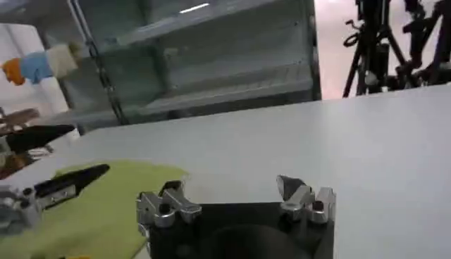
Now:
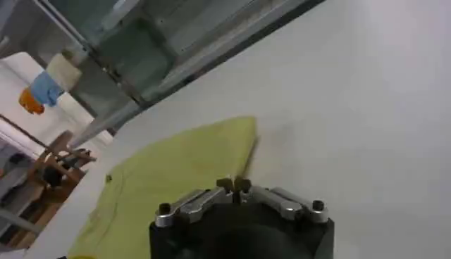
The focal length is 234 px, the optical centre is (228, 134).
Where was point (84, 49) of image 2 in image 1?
[89, 50]
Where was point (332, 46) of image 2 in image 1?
[268, 141]
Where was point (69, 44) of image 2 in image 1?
[77, 39]
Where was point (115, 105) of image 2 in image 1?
[95, 106]
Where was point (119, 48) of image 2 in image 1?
[122, 63]
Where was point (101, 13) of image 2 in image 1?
[120, 29]
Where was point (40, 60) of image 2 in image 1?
[44, 40]
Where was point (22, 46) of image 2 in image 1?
[34, 21]
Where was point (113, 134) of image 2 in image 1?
[81, 134]
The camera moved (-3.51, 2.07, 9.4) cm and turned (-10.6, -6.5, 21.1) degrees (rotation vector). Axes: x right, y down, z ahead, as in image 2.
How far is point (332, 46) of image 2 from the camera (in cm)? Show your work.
In image 1: (268, 141)
Lens distortion: small
Corrected for the turn = (268, 141) rotated by (10.6, 6.5, -21.1) degrees = (288, 77)
Shift in x = 288 - 332 = -44 px
Pixels from centre = 288 - 228 = 60 px
Depth = (focal length * move right - pixels from centre * move ahead) / shift = (234 * (-3.51) - 60 * 9.4) / (-44) = (-821.34 - 564) / (-44) = -1385.34 / (-44) = 31.5 cm
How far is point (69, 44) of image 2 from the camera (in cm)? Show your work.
In image 1: (77, 39)
Lens distortion: small
Corrected for the turn = (77, 39) rotated by (10.6, 6.5, -21.1) degrees = (72, 53)
Shift in y = 53 - 44 = 9 px, too small to triangulate
Depth ≈ 157.4 cm
